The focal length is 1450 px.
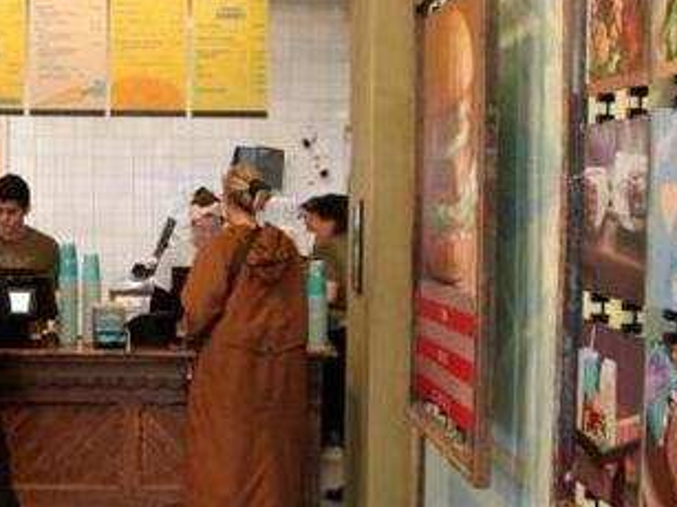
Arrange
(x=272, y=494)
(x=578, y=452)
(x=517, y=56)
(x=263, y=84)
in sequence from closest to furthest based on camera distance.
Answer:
(x=578, y=452) < (x=517, y=56) < (x=272, y=494) < (x=263, y=84)

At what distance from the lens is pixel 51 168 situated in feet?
40.7

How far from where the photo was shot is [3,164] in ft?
40.1

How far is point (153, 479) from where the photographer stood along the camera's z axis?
249 inches

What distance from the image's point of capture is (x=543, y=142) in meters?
3.76

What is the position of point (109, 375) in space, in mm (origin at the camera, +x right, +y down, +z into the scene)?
(-995, 531, 6249)

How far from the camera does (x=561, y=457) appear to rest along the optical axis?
3025 mm

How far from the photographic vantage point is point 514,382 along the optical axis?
4.02m

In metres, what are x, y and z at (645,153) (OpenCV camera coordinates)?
(0.54, -0.18, 2.61)

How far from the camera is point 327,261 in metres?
8.05

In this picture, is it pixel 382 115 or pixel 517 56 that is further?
pixel 382 115

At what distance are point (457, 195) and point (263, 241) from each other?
1.53 m

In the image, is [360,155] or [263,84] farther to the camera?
[263,84]

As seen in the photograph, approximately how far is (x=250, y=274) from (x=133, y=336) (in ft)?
3.39

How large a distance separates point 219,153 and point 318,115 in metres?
0.92

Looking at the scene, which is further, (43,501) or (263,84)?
(263,84)

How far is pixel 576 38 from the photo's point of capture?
2.92 metres

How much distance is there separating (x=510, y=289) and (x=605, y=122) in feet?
4.13

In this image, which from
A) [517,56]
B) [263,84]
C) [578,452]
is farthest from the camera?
[263,84]

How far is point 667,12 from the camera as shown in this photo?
8.14 ft

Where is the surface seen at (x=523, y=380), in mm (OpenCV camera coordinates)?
(498, 342, 3926)

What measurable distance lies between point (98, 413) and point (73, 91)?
7.15 ft

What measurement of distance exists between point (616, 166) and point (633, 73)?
183 mm
